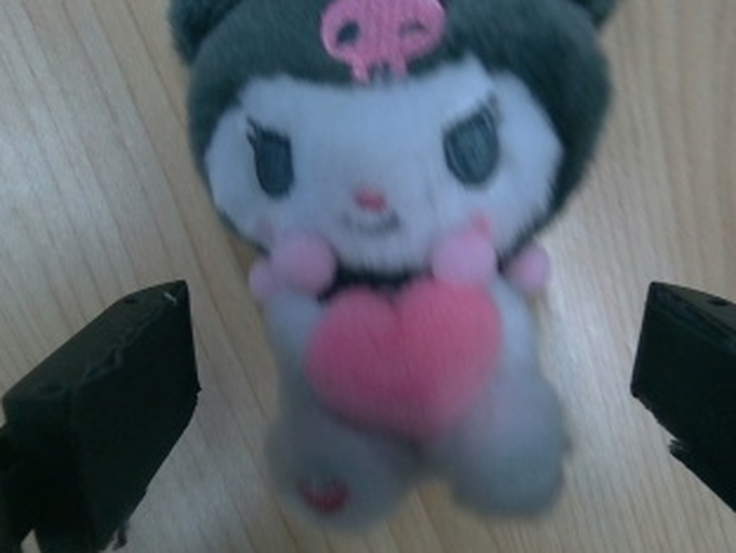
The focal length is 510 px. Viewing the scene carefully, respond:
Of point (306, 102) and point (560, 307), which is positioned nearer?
point (306, 102)

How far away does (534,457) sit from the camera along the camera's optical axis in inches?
3.10

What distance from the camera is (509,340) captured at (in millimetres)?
71

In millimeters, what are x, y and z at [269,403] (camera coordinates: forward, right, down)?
(129, -25, 32)

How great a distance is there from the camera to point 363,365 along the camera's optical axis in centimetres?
6.6

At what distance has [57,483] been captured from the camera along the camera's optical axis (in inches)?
2.40

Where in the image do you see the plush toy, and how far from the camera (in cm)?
(396,285), 7.0 cm

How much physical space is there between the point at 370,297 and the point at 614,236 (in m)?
0.084

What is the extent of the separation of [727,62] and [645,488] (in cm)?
10.8

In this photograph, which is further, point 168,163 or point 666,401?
point 168,163

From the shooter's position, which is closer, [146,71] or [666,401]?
[666,401]

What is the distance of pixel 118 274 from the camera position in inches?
4.92

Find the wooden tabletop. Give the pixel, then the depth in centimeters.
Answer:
[12, 144], 12.1 centimeters

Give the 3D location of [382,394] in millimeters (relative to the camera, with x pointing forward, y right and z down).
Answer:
(67, 2, 15)

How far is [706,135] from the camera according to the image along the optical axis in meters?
0.124

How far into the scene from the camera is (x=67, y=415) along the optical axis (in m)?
0.059

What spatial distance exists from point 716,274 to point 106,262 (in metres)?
0.151

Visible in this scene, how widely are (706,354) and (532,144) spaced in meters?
0.039

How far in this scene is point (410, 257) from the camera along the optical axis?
0.069m
